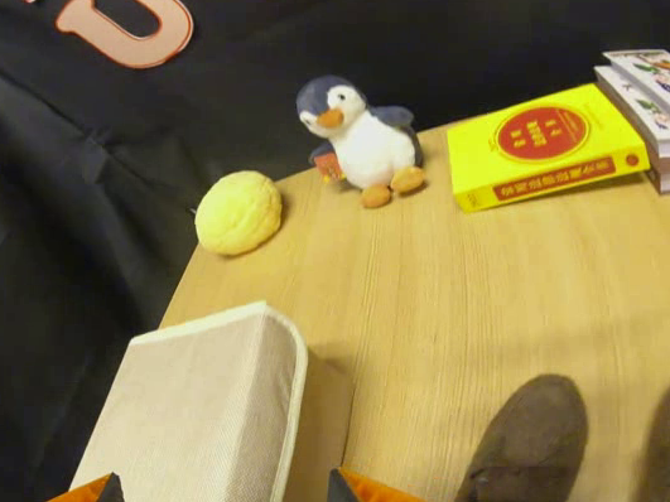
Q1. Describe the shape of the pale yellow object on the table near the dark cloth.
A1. It is roughly round, like a ball.

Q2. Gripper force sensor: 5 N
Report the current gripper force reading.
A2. The gripper force reading is 5 N.

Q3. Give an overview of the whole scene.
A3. A light wooden tabletop holds several items, including a plush penguin, a pale yellow round object, a bright yellow book-like item and a beige fabric-covered object. More books are partly visible at the right edge. Dark cloth hangs behind and beside the table.

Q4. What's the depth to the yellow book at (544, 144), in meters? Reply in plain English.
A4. About 0.474 m.

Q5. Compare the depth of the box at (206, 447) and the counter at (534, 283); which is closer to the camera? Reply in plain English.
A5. the box

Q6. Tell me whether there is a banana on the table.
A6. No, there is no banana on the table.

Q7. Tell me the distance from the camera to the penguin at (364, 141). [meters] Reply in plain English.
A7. Looks like 0.606 m.

